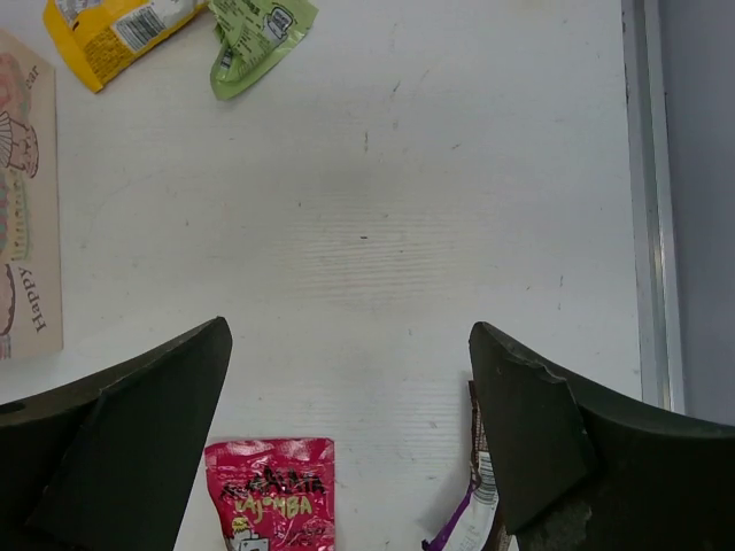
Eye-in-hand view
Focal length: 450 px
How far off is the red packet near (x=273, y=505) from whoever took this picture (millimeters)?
307
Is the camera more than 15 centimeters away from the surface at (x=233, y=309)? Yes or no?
Yes
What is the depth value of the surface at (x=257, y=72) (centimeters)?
31.9
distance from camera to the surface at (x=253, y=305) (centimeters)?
31.9
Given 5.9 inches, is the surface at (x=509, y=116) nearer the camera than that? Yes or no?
No
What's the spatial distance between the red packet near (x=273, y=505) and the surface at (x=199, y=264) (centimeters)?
17.6
